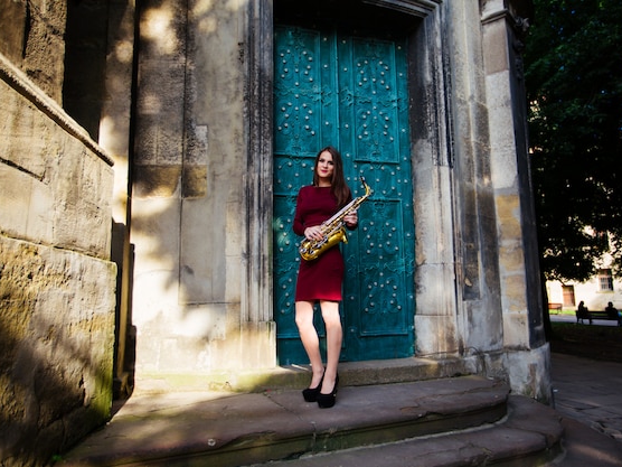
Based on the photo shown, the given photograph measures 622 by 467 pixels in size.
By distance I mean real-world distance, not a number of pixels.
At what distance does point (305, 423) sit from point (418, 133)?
3362mm

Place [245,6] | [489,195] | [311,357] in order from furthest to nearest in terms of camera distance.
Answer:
[489,195] → [245,6] → [311,357]

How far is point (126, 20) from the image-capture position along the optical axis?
390 cm

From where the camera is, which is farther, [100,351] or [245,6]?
[245,6]

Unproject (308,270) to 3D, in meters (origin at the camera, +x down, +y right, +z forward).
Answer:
(0.27, -0.02, 3.28)

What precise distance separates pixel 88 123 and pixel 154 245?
3.67 ft

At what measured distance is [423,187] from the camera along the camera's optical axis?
4815 millimetres

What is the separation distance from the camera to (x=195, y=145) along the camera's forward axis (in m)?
4.06

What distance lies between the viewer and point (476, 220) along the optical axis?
4917mm

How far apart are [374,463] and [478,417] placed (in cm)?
114

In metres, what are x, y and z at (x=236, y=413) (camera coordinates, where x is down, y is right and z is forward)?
(1.13, -0.47, 2.87)

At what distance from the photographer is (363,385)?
3.81m

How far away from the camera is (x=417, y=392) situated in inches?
140

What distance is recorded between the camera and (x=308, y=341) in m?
3.24

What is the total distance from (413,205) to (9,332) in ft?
12.7

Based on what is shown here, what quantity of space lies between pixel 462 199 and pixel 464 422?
237 cm

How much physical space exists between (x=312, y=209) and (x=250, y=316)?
1.07 metres

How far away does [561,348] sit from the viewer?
466 inches

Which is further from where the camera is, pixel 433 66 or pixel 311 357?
pixel 433 66

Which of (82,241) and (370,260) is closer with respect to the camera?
(82,241)

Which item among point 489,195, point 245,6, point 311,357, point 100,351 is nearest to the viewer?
point 100,351

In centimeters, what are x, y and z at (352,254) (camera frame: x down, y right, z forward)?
(22, 43, 460)

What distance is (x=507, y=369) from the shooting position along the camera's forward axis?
4805 millimetres
